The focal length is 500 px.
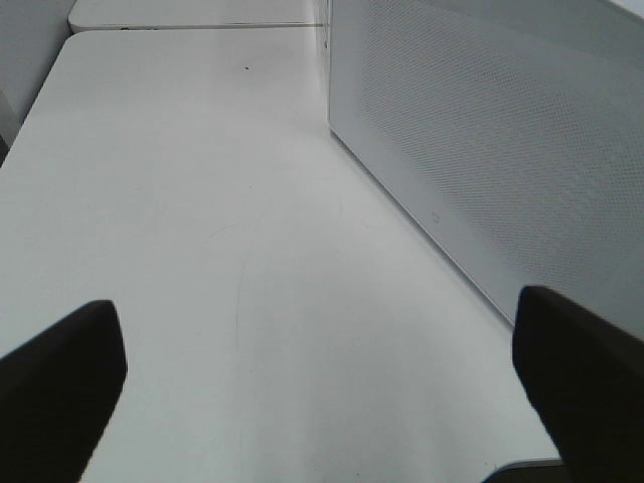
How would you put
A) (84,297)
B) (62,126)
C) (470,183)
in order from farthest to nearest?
(62,126) → (84,297) → (470,183)

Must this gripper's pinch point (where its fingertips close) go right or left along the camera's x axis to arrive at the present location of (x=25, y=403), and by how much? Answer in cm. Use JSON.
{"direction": "left", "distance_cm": 5.1}

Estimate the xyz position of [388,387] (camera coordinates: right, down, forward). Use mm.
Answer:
(49, 121, 359)

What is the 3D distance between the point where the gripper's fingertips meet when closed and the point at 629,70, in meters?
0.211

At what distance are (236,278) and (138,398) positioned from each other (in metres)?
0.118

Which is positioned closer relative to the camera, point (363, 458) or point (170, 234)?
point (363, 458)

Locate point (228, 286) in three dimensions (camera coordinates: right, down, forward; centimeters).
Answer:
(-7.7, 5.6, 41.6)

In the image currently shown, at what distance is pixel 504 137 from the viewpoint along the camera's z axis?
322 mm

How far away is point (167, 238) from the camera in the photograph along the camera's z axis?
450 mm

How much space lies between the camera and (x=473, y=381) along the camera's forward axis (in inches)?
14.25

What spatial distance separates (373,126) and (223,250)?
0.179 meters

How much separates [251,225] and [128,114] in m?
0.229

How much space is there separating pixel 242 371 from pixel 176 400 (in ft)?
0.159

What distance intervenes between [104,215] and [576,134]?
39.6 centimetres

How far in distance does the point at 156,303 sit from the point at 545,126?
1.025 ft

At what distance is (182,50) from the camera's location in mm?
661

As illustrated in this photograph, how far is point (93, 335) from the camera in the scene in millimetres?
108

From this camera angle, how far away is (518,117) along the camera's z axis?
0.306 metres

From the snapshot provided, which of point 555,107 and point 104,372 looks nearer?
point 104,372

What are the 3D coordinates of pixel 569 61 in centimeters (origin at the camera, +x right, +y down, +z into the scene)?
(13.0, -8.2, 26.2)

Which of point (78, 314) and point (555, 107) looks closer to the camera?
point (78, 314)

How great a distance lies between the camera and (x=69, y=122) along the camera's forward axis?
561 millimetres

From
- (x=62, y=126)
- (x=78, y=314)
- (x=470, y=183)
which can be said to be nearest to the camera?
(x=78, y=314)

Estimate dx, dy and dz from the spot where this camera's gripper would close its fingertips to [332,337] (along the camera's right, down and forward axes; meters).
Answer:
(0.010, 0.060, 0.264)

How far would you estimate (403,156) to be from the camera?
0.438 m

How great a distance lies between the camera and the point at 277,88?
1.989 feet

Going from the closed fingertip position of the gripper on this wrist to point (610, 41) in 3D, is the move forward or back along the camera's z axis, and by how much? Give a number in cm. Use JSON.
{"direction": "forward", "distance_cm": 11.7}
